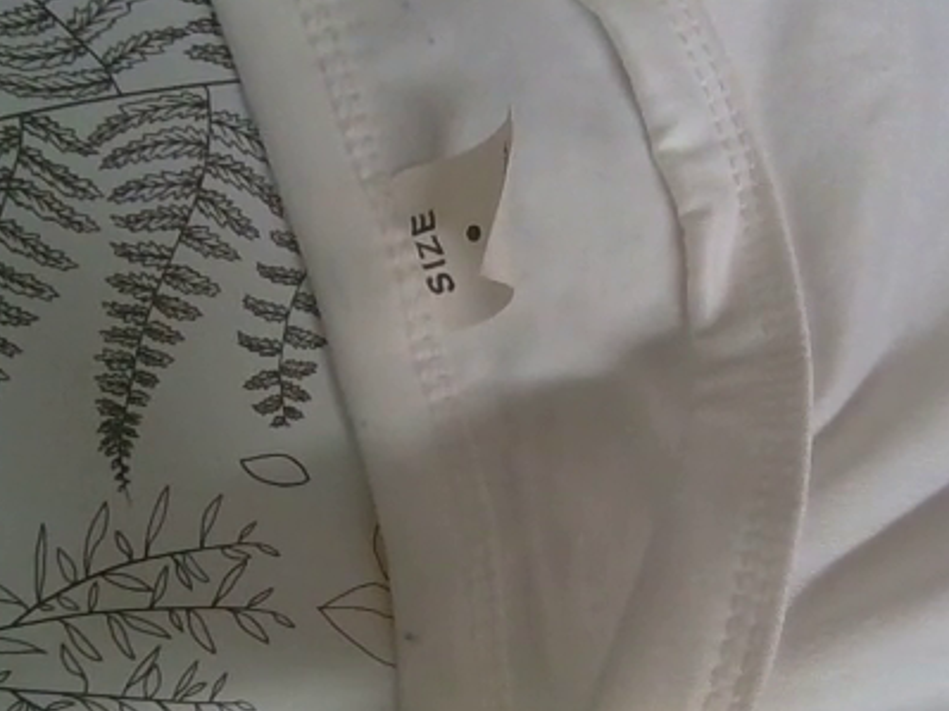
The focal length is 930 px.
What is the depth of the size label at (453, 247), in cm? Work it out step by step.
Real span ≈ 2.6 cm
Endpoints: (453, 155), (453, 329)
Apparent span = 329 - 155 = 174 px
Distance from the camera = focal length × real span / apparent span = 930 × 2.6 / 174 = 13.9 cm
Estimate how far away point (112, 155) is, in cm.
12.6
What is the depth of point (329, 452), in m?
0.133
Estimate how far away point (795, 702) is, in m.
0.150
